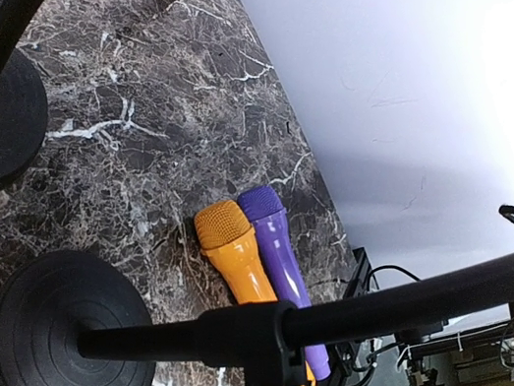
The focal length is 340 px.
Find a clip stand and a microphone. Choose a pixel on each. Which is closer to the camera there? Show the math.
Clip stand: pixel (6, 91), depth: about 14.8 cm
Microphone: pixel (225, 231), depth: about 26.6 cm
Compare the depths: 14.8 < 26.6
Closer: clip stand
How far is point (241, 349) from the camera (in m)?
0.092
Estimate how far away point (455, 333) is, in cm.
69.7
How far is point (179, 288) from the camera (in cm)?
25.7
